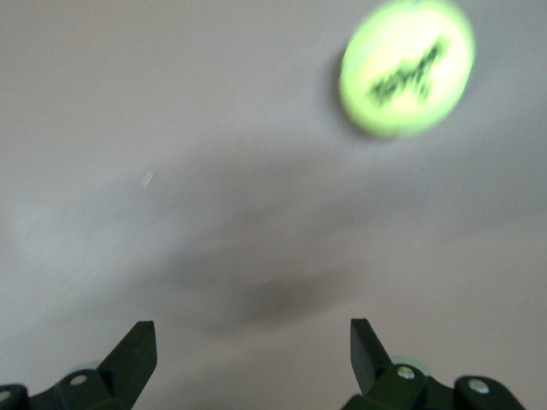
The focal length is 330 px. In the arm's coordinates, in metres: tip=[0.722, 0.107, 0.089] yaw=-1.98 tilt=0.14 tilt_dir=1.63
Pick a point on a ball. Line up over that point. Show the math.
Ball: at (408, 57)
Where the gripper would land: (275, 263)
Error right in the image ≈ 0.073 m
Error up in the image ≈ 0.130 m
Image right, in the arm's axes = (cos(yaw), sin(yaw)) = (cos(-1.98), sin(-1.98)) = (-0.398, -0.917)
Image up, in the arm's axes = (-sin(yaw), cos(yaw)) = (0.917, -0.398)
Move = error right × image right + error up × image up = 0.073 × (-0.398, -0.917) + 0.130 × (0.917, -0.398) = (0.090, -0.119) m
New position = tip + move = (0.722, 0.107) + (0.090, -0.119) = (0.812, -0.012) m
Distance to move = √(0.090² + (-0.119)²) = 0.149 m
Lined up before moving (within 0.02 m)? 0.149 ≥ 0.02, so no
